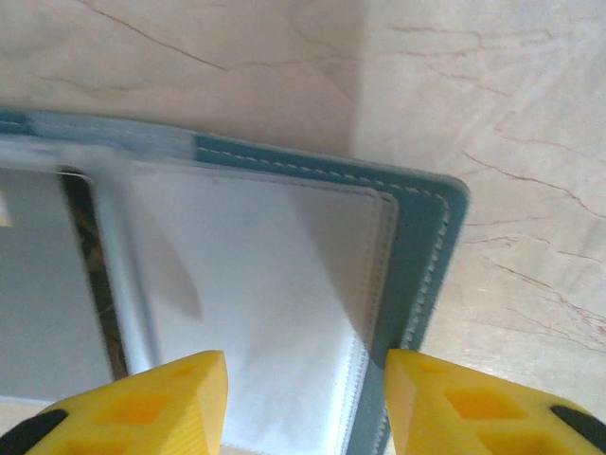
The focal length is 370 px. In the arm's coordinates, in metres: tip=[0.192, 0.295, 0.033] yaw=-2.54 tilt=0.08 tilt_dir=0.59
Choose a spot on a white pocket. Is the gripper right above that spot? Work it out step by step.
White pocket: pixel (266, 275)
Going straight down, the gripper lands at: (308, 327)
Offset right in the picture ≈ -0.011 m
Offset up in the picture ≈ 0.018 m
Picture right, in the arm's axes = (cos(yaw), sin(yaw)) = (cos(-2.54), sin(-2.54)) = (-0.824, -0.566)
Picture up, in the arm's axes = (-sin(yaw), cos(yaw)) = (0.566, -0.824)
Move = offset right × picture right + offset up × picture up = -0.011 × (-0.824, -0.566) + 0.018 × (0.566, -0.824) = (0.019, -0.009) m
Target = tip + move = (0.192, 0.295) + (0.019, -0.009) = (0.211, 0.286) m
Length of the move = √(0.019² + (-0.009)²) = 0.021 m
Lined up (within 0.02 m)? 0.021 ≥ 0.02, so no
